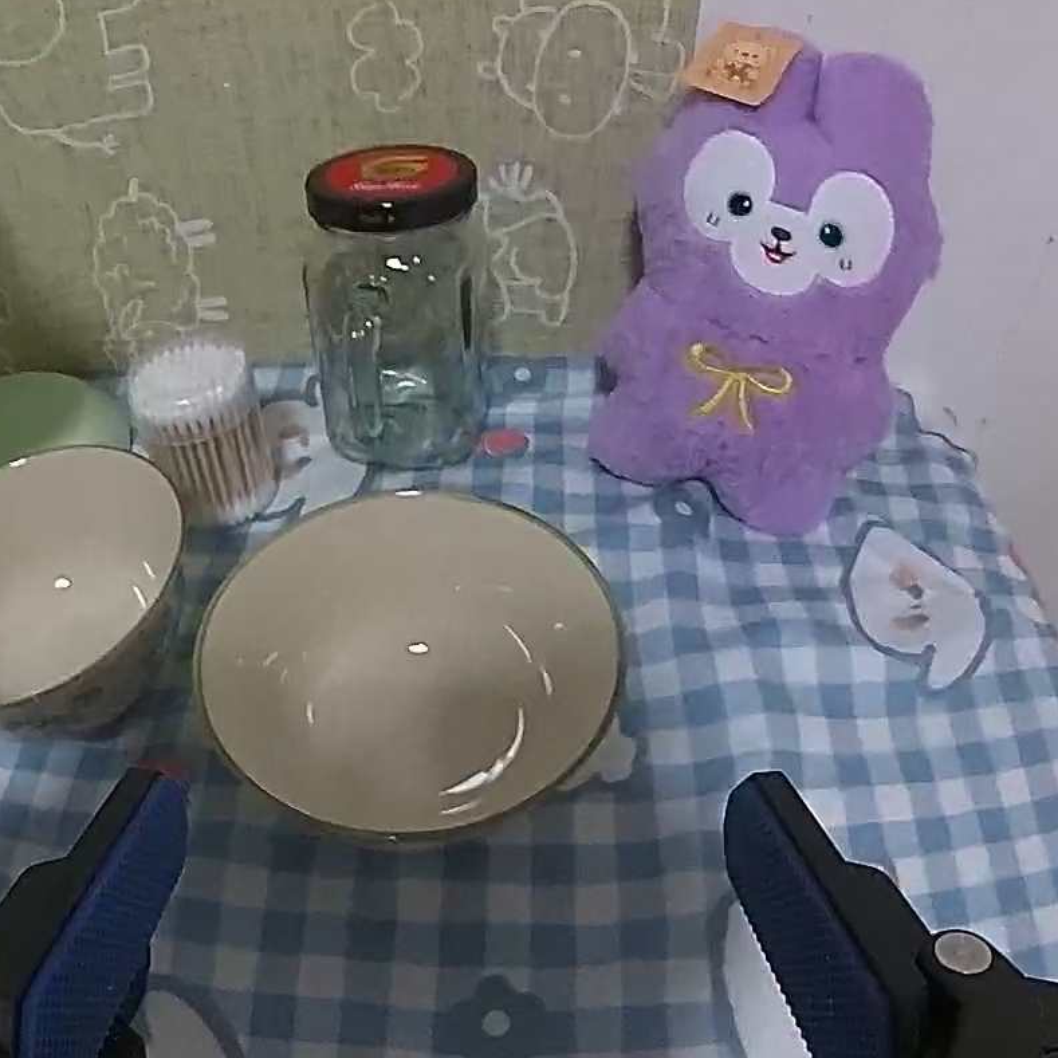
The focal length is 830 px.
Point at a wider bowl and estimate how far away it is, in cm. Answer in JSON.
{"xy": [410, 663], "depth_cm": 28.4}
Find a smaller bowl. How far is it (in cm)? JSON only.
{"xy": [24, 602], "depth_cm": 30.7}
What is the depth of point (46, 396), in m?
0.425
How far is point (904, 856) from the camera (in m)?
0.253
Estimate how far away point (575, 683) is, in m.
0.248
